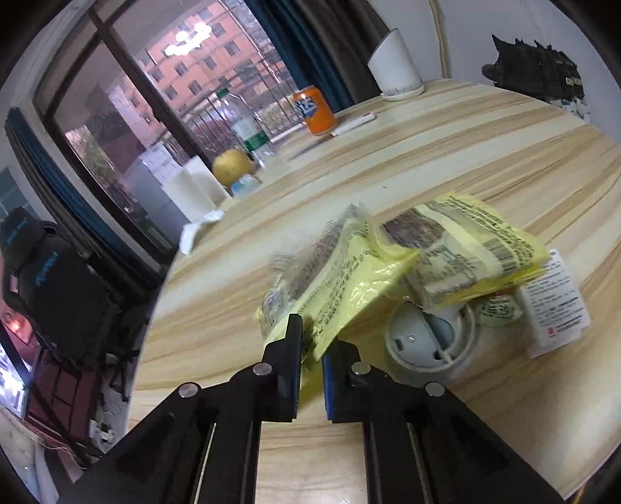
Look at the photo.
Tell me if point [427, 183] is beyond 10 inches from the camera.
[A] Yes [B] No
Answer: B
how far the yellow pear located at [233, 167] from the yellow plastic wrapper located at [349, 287]
[A] 9.7 inches [B] 18.0 inches
Answer: B
how far the small sauce cup located at [499, 310] from the round-edged wooden table located at [427, 163]
[A] 11.1 inches [B] 7.5 inches
Answer: B
From where this photo was taken, how far away is point [192, 89]?
[A] 218.6 inches [B] 110.6 inches [C] 55.9 inches
Answer: C
In three-dimensional space, how far apart are the round white lid located at [423, 345] and the white paper roll located at [190, 190]?
[A] 28.7 inches [B] 11.7 inches [C] 44.8 inches [D] 18.3 inches
Answer: D
